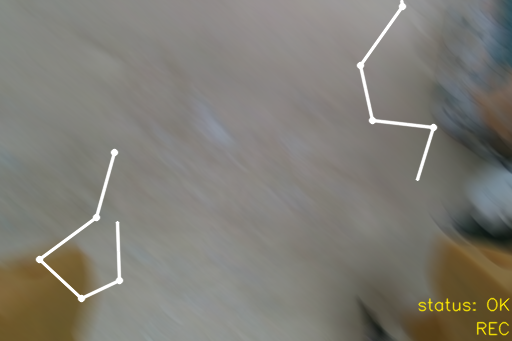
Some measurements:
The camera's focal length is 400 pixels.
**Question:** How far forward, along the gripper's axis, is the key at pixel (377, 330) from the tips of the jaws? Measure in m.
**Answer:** 0.090m

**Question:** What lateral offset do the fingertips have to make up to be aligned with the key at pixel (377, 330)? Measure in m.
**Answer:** 0.070m to the right

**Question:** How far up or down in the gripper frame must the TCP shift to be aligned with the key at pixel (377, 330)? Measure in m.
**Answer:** 0.147m down

